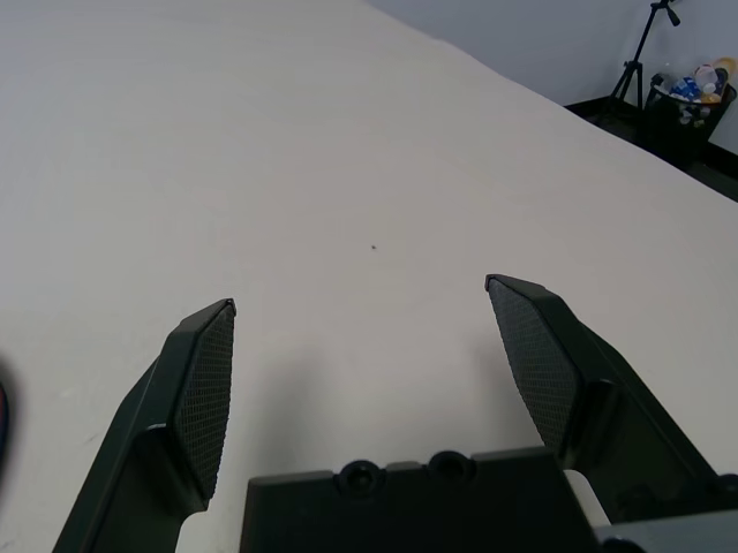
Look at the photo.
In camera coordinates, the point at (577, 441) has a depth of 9.2 centimeters.
